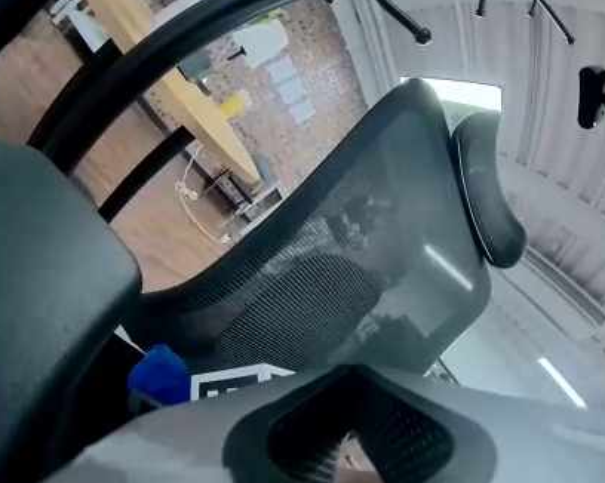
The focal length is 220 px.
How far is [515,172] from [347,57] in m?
2.37

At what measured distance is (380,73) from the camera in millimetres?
2229

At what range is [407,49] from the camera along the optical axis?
1890mm

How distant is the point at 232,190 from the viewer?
102.28 inches

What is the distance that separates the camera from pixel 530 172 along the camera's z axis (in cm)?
142.7

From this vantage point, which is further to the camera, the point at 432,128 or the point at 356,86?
the point at 356,86

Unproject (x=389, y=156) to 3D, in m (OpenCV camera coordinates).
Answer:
(0.106, -0.109, 0.258)

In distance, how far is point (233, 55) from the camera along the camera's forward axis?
711 millimetres

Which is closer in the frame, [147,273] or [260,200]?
[147,273]

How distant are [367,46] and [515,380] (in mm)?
5369

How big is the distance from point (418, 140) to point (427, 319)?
0.30m

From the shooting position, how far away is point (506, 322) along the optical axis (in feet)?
9.02

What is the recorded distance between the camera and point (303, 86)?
7.793 feet

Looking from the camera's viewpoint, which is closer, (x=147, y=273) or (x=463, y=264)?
(x=463, y=264)

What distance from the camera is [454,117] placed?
1932 mm

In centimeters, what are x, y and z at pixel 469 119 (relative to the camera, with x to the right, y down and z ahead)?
(25.3, -19.9, 26.6)

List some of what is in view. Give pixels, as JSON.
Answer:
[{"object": "blue cloth", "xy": [157, 375]}]

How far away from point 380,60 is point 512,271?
3049 millimetres
